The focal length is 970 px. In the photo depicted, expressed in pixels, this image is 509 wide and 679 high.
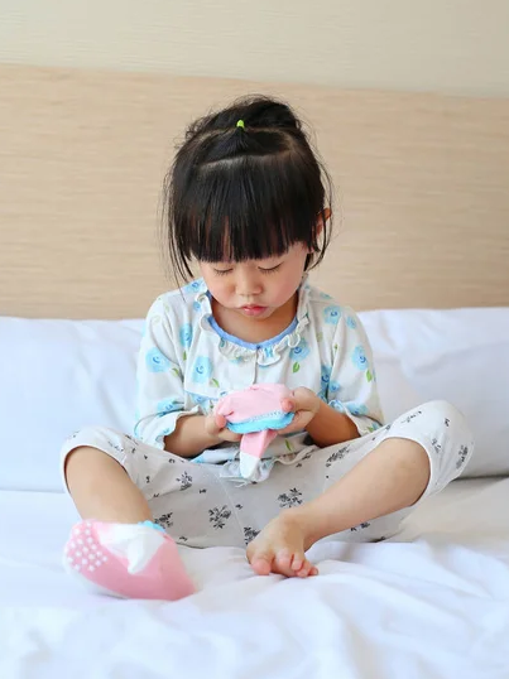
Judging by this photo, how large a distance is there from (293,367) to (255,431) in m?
0.18

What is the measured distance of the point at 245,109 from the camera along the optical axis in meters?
1.26

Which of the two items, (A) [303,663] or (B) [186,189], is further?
(B) [186,189]

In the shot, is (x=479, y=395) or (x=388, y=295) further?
(x=388, y=295)

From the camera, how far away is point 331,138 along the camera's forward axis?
183cm

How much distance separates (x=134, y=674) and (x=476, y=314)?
1105mm

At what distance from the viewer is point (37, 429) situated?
1.46 meters

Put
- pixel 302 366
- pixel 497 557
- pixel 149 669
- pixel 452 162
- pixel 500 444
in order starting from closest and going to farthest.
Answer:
1. pixel 149 669
2. pixel 497 557
3. pixel 302 366
4. pixel 500 444
5. pixel 452 162

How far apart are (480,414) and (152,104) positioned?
2.62 feet

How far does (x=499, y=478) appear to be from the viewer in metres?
1.58

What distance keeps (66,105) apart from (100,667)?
47.8 inches

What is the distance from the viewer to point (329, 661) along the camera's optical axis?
0.77 meters

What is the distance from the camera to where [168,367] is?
4.27 ft

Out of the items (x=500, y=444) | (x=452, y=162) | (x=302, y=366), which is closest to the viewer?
(x=302, y=366)

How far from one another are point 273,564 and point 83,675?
35cm

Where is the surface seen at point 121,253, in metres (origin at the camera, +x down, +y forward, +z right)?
(-0.16, 1.78, -0.24)

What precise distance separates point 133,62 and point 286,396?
89 cm

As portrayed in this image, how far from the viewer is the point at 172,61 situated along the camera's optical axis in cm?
178

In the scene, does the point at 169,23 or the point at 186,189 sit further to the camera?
the point at 169,23

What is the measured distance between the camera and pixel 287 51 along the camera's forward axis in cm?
182

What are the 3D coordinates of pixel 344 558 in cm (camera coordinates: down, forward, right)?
(26, 115, 11)

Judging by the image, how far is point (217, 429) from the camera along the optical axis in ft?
3.81

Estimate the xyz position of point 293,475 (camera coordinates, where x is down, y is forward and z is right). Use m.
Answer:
(0.18, 1.27, 0.05)
